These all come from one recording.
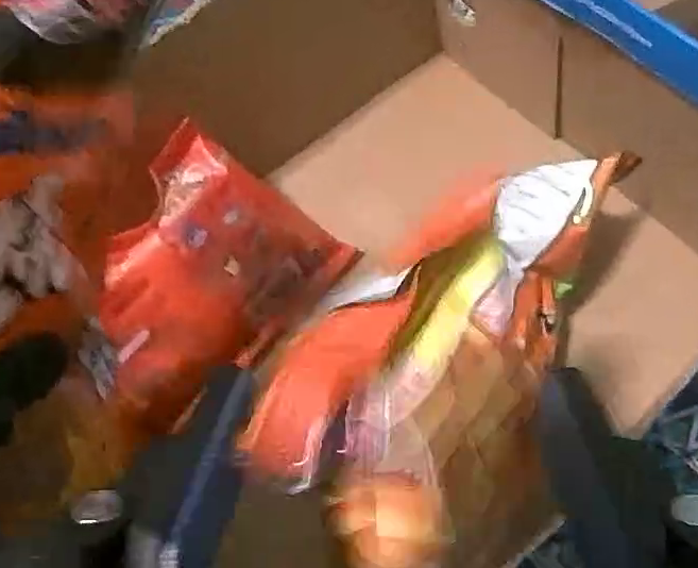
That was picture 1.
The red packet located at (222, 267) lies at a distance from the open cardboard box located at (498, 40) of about 7 in.
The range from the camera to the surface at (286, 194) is 13 in.
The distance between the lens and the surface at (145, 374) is 11 in.
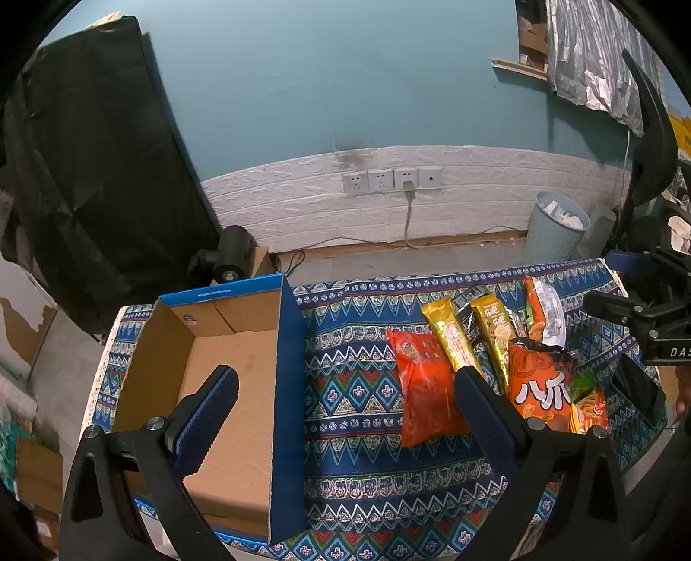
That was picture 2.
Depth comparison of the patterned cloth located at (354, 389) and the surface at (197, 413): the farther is the patterned cloth located at (354, 389).
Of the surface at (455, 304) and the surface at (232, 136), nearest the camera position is the surface at (455, 304).
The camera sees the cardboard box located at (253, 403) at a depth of 13 in.
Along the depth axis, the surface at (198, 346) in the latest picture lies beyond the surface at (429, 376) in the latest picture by 5 in.
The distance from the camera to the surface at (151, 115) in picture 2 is 19 in.
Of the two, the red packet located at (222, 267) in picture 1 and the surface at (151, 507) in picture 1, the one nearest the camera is the surface at (151, 507) in picture 1.
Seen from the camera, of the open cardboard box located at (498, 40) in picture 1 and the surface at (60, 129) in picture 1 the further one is the open cardboard box located at (498, 40) in picture 1.
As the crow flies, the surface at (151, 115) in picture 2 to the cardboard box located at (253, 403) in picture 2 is 32 in.
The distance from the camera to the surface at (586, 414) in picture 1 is 4 in.
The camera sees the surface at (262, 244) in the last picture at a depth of 41 in.
